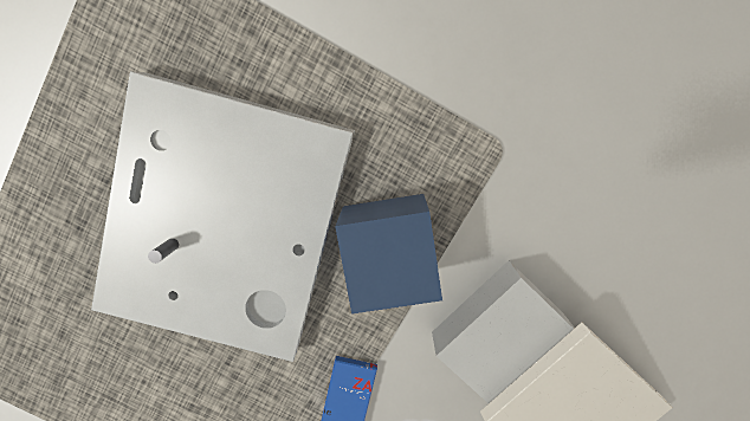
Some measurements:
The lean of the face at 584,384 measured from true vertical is 71 degrees.
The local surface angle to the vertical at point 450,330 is 0 degrees.
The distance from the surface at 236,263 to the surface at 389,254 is 10 cm.
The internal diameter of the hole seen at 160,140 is 1 cm.
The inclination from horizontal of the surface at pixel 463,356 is 0 degrees.
